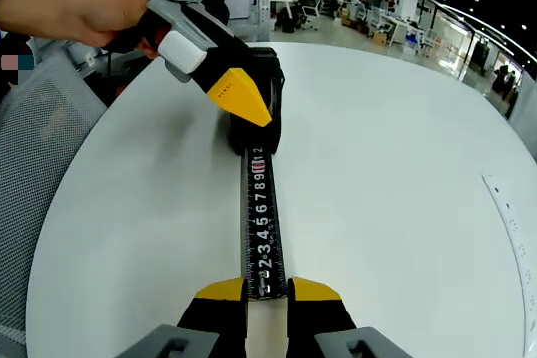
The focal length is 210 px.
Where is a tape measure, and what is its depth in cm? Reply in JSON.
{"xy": [264, 273], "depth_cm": 11.3}
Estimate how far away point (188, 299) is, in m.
0.116
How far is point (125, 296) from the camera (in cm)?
11.0
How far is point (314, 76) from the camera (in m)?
0.321
